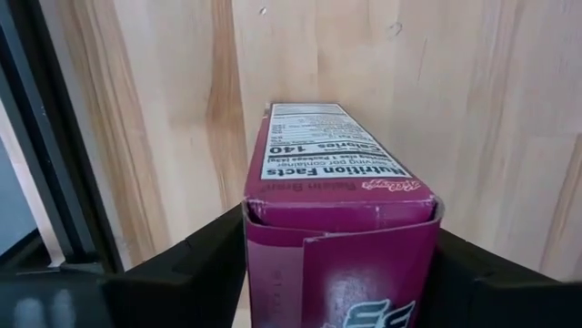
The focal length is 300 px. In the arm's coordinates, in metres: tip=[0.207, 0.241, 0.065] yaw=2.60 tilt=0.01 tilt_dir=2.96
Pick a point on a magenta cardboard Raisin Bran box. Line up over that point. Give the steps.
Magenta cardboard Raisin Bran box: at (342, 212)
Spot straight below the gripper: (320, 218)
Gap right in the picture ≈ 0.000 m
Gap up in the picture ≈ 0.028 m
Picture right, in the arm's axes = (cos(yaw), sin(yaw)) = (cos(2.60), sin(2.60)) = (-0.857, 0.516)
Picture up, in the arm's axes = (-sin(yaw), cos(yaw)) = (-0.516, -0.857)
Move = gap right × picture right + gap up × picture up = 0.000 × (-0.857, 0.516) + 0.028 × (-0.516, -0.857) = (-0.014, -0.024) m
Target = tip + move = (0.207, 0.241) + (-0.014, -0.024) = (0.193, 0.217) m
Distance to move = √((-0.014)² + (-0.024)²) = 0.028 m
Lined up to begin with (within 0.02 m)? 0.028 ≥ 0.02, so no
